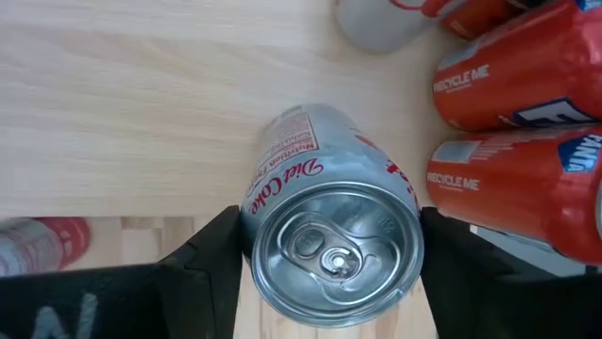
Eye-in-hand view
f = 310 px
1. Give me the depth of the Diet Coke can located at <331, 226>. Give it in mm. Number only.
90
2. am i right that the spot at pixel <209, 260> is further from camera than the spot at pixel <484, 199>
No.
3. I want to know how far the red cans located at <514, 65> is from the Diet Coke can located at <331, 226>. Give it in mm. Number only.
135
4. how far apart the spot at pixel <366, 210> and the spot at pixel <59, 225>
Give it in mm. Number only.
325
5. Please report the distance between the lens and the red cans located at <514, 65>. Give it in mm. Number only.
152
